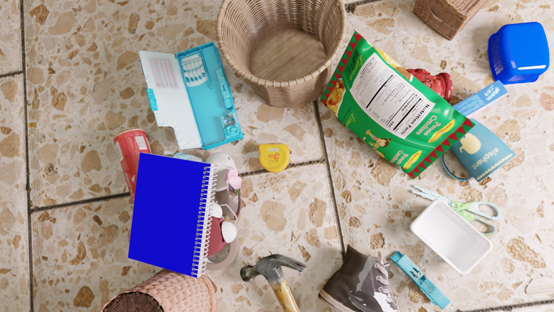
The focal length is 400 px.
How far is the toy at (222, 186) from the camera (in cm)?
81.9
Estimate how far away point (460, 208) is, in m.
0.76
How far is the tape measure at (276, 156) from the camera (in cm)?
82.4
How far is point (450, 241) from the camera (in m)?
0.72
